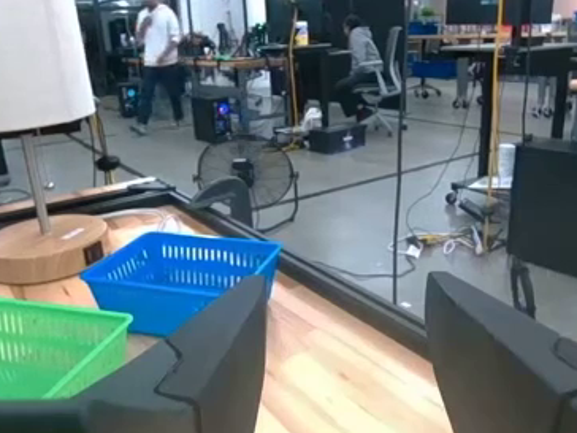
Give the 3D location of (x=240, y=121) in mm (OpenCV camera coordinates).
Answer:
(-486, -961, 5179)

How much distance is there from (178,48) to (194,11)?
386 mm

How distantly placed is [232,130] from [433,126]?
2164 millimetres

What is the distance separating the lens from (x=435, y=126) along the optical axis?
17.997 ft

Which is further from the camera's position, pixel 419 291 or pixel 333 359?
pixel 419 291

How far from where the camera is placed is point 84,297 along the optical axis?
0.532 meters

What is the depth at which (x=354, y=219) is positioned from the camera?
3111 mm

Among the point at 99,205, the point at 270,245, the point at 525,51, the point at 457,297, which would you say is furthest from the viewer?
the point at 525,51

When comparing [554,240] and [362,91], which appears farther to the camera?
[362,91]

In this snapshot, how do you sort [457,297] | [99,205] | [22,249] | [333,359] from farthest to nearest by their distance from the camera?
1. [99,205]
2. [22,249]
3. [333,359]
4. [457,297]

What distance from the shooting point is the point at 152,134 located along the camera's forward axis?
16.548 feet

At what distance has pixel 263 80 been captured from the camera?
17.711 ft

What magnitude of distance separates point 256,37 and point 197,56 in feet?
2.001

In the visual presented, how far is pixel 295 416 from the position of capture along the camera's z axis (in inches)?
14.00

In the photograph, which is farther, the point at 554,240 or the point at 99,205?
the point at 554,240

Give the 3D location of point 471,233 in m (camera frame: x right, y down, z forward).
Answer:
(1.002, 0.095, 2.777)

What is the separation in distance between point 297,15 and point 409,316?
186.15 inches

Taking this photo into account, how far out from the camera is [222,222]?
0.682 meters

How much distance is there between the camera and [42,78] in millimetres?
507

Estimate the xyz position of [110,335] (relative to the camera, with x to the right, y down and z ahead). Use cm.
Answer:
(-12.5, 8.4, 36.5)

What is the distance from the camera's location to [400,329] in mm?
428

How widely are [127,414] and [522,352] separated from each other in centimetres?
5.5

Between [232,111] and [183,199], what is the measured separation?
4.555 metres
